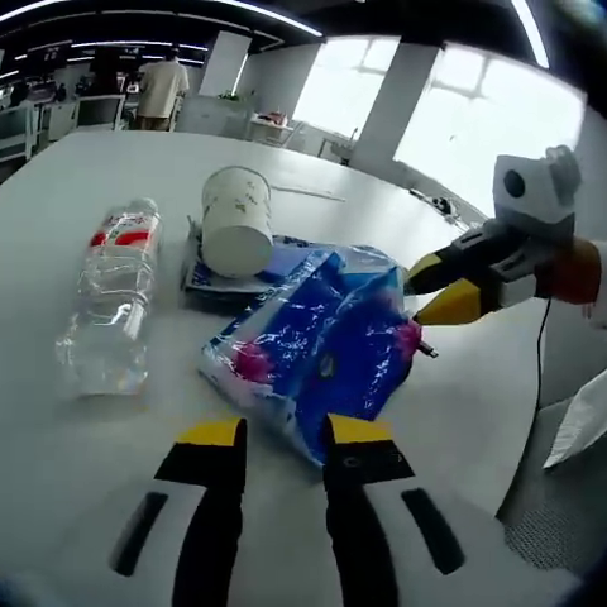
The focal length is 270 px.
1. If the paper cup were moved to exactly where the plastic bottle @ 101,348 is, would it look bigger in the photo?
Yes.
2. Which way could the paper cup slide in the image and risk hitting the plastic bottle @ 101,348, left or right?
Left.
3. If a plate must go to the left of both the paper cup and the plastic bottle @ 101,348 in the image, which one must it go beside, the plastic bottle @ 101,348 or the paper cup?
The plastic bottle.
